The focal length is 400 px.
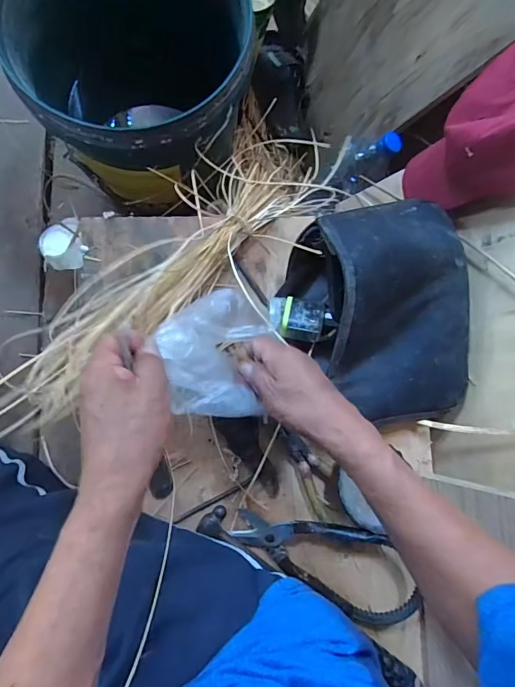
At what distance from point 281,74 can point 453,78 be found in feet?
1.385

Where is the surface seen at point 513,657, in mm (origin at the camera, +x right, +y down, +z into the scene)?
(148, 182, 233)

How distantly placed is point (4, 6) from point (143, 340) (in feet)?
1.531

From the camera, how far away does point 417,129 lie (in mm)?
601

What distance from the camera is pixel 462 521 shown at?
0.299 m

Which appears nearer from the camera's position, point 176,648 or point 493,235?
point 176,648

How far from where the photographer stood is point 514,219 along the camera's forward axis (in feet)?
1.441

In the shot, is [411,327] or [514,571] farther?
[411,327]

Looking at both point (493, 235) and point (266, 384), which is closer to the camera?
point (266, 384)

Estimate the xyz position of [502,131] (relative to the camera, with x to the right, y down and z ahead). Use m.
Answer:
(0.232, -0.201, 0.382)

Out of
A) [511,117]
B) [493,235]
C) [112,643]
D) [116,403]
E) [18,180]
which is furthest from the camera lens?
[18,180]

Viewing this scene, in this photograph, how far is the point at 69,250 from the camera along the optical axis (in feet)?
1.480

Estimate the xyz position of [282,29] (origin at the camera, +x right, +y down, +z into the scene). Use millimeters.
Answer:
(51, -631, 810)

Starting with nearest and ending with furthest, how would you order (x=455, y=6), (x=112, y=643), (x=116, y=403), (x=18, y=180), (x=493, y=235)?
(x=116, y=403), (x=112, y=643), (x=493, y=235), (x=455, y=6), (x=18, y=180)

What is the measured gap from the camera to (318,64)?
827mm

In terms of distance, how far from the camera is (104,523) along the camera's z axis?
0.815 feet

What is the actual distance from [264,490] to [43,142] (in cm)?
72.9

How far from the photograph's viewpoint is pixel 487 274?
1.513ft

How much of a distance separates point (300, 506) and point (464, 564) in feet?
0.691

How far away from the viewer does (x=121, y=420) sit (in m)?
0.269

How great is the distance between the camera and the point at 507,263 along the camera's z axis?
1.459ft

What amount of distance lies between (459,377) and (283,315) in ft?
0.724

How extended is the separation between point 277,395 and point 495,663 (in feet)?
0.709
